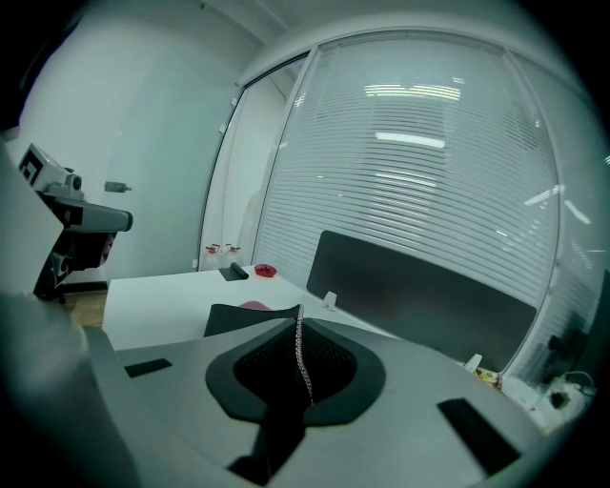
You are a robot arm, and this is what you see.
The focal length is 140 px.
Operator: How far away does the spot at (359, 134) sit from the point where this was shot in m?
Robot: ~0.455 m
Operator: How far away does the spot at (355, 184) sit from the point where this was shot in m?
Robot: ~0.473 m
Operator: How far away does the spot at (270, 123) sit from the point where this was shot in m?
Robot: ~1.763 m
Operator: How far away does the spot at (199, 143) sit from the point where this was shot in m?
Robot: ~1.033 m
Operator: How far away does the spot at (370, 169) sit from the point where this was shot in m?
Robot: ~0.443 m
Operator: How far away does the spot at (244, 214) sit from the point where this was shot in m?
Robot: ~1.988 m
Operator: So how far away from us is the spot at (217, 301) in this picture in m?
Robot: ~0.359 m
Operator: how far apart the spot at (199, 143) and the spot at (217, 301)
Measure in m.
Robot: ~1.523 m
